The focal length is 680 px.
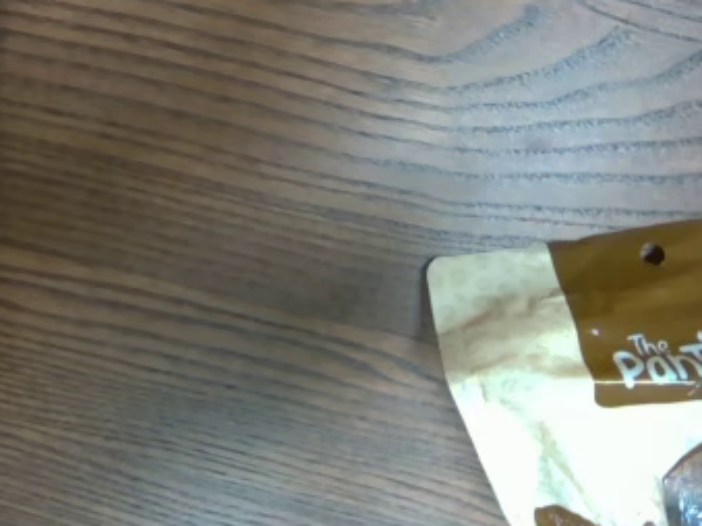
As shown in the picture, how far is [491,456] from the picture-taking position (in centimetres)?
22.6

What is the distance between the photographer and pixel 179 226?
0.782ft

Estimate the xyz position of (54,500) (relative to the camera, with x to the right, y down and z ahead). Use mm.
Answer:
(-116, 93, 257)

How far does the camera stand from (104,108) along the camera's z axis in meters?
0.230

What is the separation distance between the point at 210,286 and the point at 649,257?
155mm

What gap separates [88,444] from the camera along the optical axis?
0.253 meters

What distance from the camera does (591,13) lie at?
0.227 metres

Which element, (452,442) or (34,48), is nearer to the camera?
(34,48)

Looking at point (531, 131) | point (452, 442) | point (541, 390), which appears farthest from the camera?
point (452, 442)

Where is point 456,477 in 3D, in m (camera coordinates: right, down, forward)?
(0.040, 0.081, 0.257)

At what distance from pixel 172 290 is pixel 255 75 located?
0.082 m

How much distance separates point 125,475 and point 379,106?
0.552 ft

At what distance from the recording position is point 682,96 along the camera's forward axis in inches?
9.15

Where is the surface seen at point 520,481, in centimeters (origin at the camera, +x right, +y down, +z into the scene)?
(5.7, 7.3, 22.8)

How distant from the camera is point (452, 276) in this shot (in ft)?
0.791

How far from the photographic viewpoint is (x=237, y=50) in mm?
228

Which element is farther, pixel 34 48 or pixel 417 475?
pixel 417 475

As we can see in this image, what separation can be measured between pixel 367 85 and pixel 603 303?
0.108 metres

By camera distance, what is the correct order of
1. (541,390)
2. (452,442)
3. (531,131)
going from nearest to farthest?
1. (541,390)
2. (531,131)
3. (452,442)

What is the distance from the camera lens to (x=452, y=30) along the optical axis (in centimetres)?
22.8

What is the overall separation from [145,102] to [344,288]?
0.313 feet

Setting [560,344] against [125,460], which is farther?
[125,460]

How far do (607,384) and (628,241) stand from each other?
0.056 meters
